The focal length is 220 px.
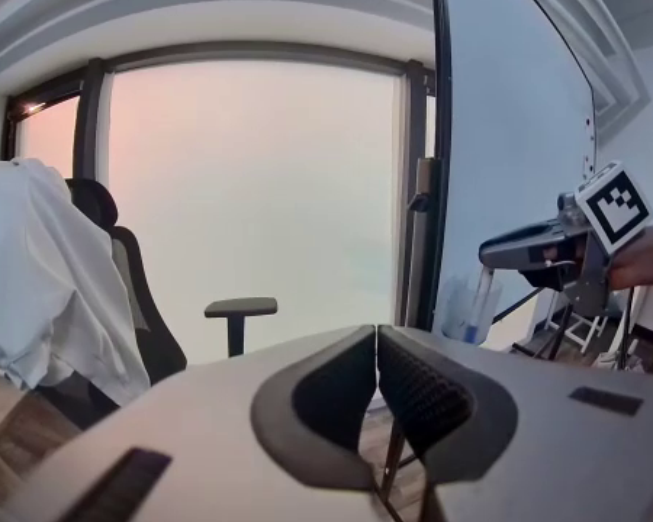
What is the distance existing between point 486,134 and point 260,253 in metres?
1.012

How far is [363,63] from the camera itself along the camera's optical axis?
794mm

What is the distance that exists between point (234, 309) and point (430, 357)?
0.688 m

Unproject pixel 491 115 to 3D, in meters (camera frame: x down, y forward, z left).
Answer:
(-0.226, 0.233, -0.255)

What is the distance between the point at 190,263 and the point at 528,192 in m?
1.300

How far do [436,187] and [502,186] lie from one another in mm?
182

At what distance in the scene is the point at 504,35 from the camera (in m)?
0.186

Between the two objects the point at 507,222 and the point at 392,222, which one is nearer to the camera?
the point at 507,222

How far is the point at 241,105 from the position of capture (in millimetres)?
836

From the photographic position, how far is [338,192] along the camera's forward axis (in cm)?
103.8

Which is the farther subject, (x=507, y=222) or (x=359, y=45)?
(x=359, y=45)

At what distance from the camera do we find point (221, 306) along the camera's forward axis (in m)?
0.691

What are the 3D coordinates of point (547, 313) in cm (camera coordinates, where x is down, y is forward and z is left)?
(53.9, 126.5, -176.9)

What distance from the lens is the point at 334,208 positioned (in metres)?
1.059

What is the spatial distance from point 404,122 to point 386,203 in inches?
17.48

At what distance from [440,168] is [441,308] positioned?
208 millimetres

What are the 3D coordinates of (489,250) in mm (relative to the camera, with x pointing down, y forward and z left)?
(-6, 214, -190)

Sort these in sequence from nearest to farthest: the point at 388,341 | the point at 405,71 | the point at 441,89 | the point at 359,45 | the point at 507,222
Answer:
the point at 388,341 → the point at 441,89 → the point at 507,222 → the point at 359,45 → the point at 405,71

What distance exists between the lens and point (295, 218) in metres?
1.044

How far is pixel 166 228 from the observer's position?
3.136 feet

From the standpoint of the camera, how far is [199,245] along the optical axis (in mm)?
1008

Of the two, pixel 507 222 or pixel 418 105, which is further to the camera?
pixel 418 105

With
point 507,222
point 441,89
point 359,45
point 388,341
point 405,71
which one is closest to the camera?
point 388,341
